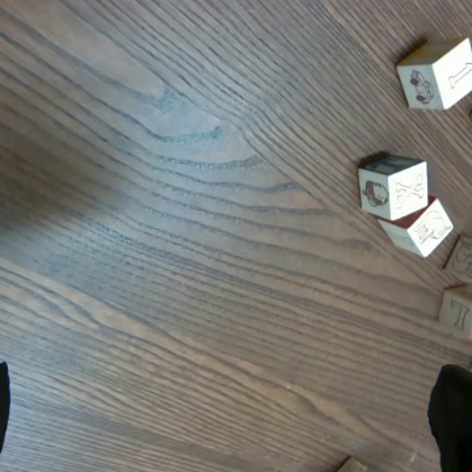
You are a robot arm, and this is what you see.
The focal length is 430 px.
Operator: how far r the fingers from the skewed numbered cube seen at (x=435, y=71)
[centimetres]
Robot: 23.9 cm
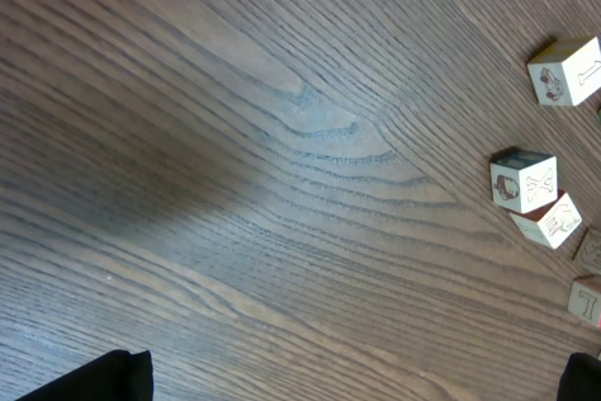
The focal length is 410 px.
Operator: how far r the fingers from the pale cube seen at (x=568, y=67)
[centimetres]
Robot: 24.7 cm
